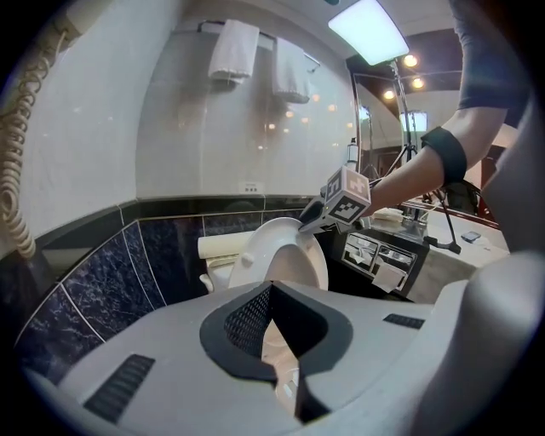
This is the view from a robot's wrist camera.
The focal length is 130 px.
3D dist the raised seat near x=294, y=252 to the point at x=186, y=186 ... 0.40 m.
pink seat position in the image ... Not in frame.
